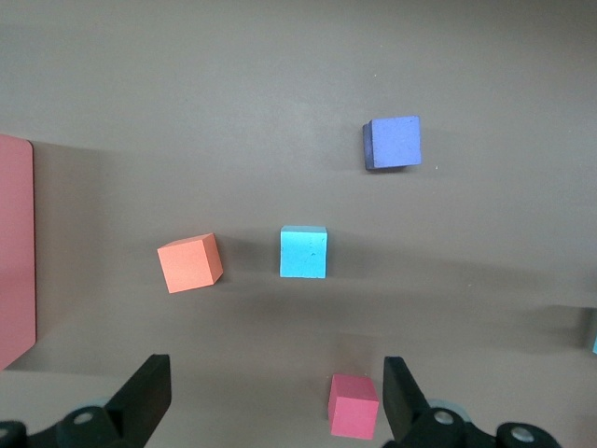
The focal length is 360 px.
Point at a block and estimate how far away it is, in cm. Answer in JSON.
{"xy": [191, 265], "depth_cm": 45.6}
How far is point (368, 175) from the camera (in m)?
0.505
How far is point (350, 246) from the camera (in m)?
0.519
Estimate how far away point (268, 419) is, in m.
0.557
